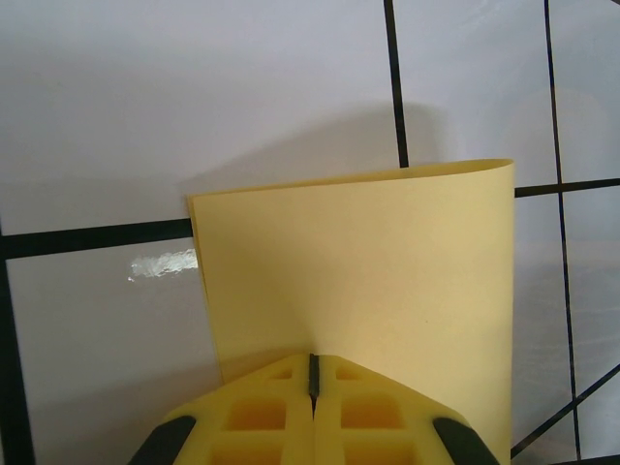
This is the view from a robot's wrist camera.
1. Compared with the point at (531, 35), is the point at (277, 246) farther from the camera? Reply YES or NO.
NO
2. Camera-to-point at (57, 393) range? In cm, please.
The point at (57, 393) sits about 6.8 centimetres away.
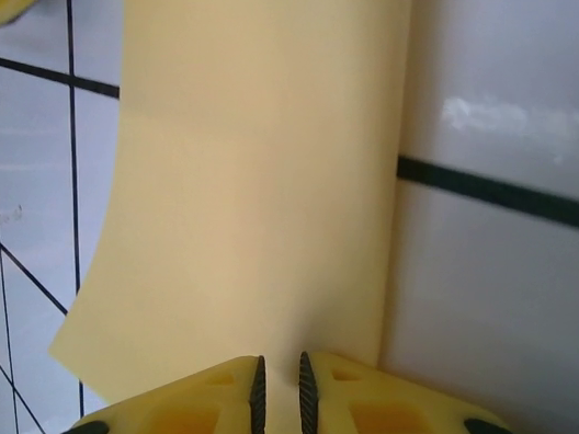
3. Compared with the point at (196, 145), is the point at (19, 164) farther from the camera? Reply YES or NO.
YES
4. Camera-to-point at (291, 337) range? In cm, please.
The point at (291, 337) sits about 9.9 centimetres away.
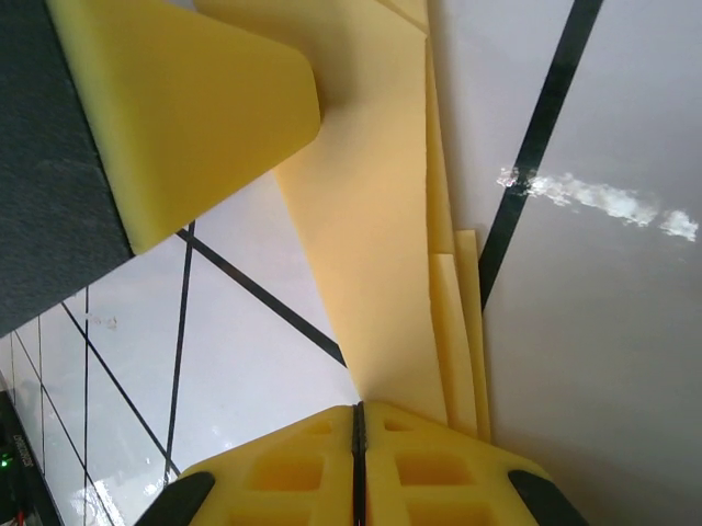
5. Compared with the point at (47, 329), is the point at (523, 47) farther from the camera? Reply YES or NO.
NO
6. Camera-to-point at (106, 429) range? In cm, please.
The point at (106, 429) sits about 23.7 centimetres away.
